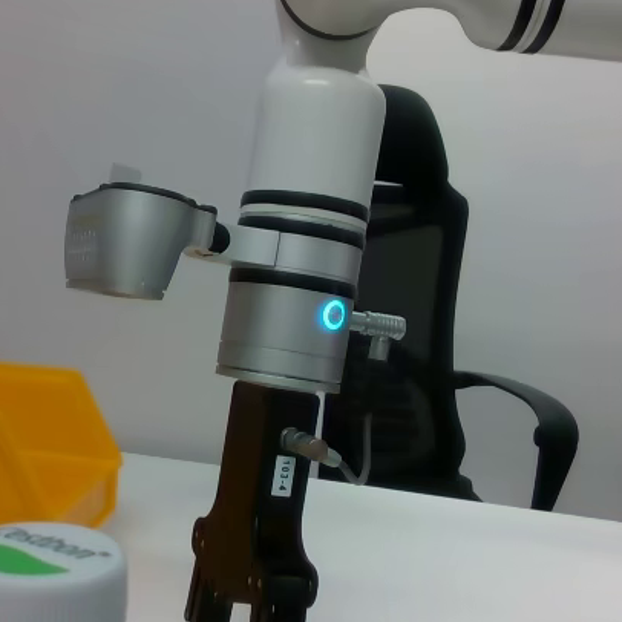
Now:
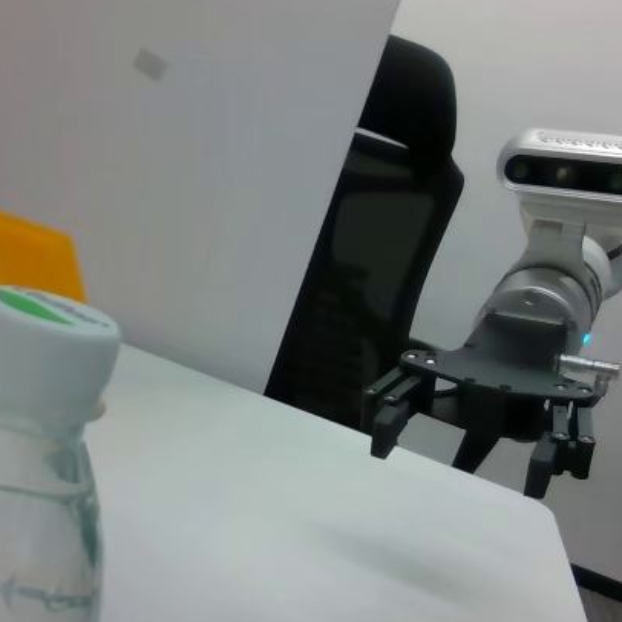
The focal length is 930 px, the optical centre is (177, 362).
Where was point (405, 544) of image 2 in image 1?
[513, 617]
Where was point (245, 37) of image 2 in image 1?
[213, 127]
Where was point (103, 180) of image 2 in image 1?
[106, 298]
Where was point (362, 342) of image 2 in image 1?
[407, 386]
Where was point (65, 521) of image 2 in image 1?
out of view
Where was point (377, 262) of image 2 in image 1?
[401, 304]
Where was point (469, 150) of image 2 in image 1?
[464, 172]
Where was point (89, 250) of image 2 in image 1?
[109, 371]
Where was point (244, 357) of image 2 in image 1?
hidden
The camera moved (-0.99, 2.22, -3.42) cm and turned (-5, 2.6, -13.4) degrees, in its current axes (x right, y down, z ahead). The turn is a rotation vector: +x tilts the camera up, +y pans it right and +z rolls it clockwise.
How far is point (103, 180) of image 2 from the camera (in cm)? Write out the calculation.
Match in image 1: (106, 298)
Lens distortion: small
Without the rotation = (106, 298) rotated by (5, -2.6, 13.4) degrees = (89, 196)
Parallax in y = 196 - 180 = 16 px
Pixels from centre = 196 - 362 = -166 px
Depth = (focal length * move down - pixels from centre * move ahead) / parallax = (930 * 2.22 - (-166) * (-3.42)) / 16 = (2064.6 - 567.72) / 16 = 1496.88 / 16 = 93.6 cm
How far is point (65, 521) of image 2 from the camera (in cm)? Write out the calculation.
Match in image 1: out of view, so can't triangulate
Depth by eye: about 19.9 cm
